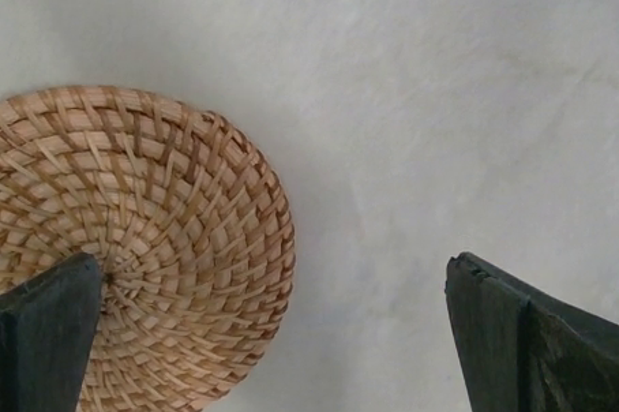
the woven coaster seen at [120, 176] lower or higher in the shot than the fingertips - Higher.
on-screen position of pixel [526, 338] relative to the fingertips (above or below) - Below.
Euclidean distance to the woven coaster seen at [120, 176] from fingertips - 0.044 metres.
